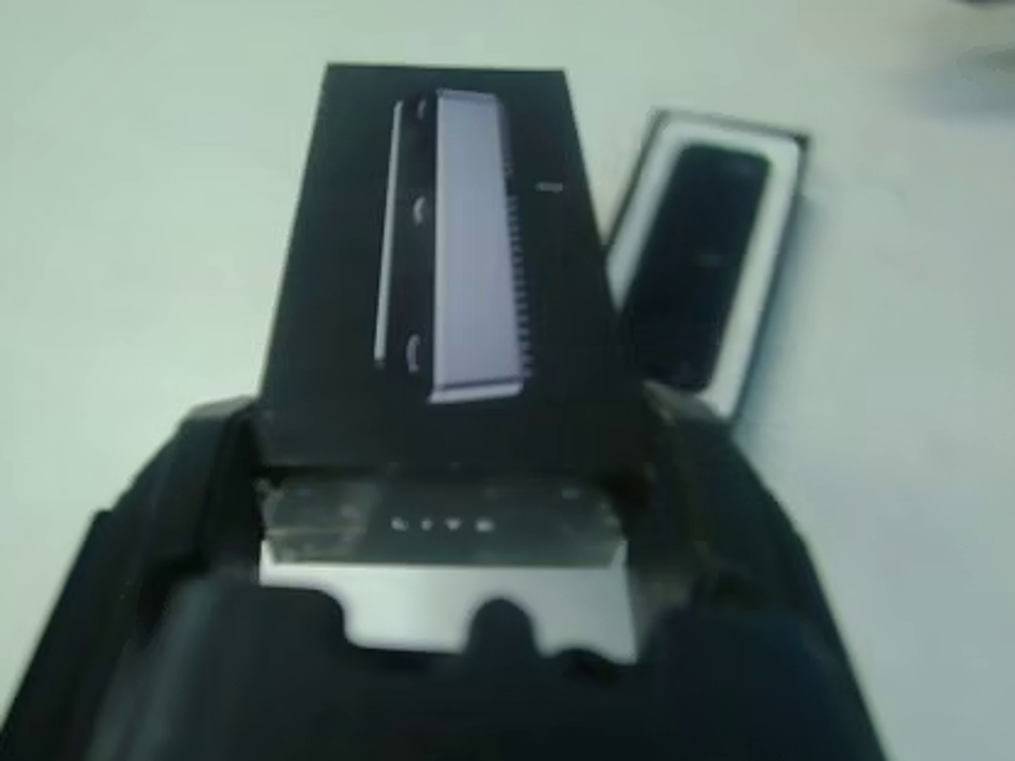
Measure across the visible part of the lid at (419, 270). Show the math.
Physical span ~ 5.1 cm
Edge pixels: (287, 266), (602, 276)
Span in pixels = sqrt((602 - 287)**2 + (276 - 266)**2) = 315 px
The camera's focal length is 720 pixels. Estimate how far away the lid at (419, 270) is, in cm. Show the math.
Distance = focal length * physical span / span in pixels = 720 * 5.1 / 315 = 11.7 cm
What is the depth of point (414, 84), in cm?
14.9
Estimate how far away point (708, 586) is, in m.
0.075
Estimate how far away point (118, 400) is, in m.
0.255
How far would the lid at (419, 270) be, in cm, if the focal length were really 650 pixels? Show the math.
Distance = focal length * physical span / span in pixels = 650 * 5.1 / 315 = 10.5 cm
